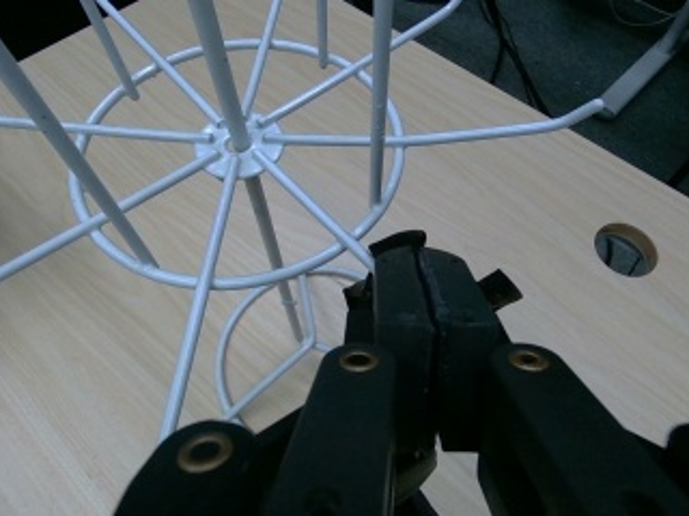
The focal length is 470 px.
The spot at (317,78) sits 46.5 cm from the camera.
The spot at (306,31) has a depth from the camera of 49.6 cm.
In camera coordinates, the spot at (664,164) has a depth of 119.8 cm.
Seen from the camera, the spot at (306,385) lies at a depth of 31.7 cm.
The vector from the spot at (317,78) to the spot at (283,31) has a length of 8.0 cm.
Of the spot at (283,31) and the spot at (481,33), the camera is farther from the spot at (481,33).
In this image, the depth of the spot at (296,123) is roughly 43.4 cm.
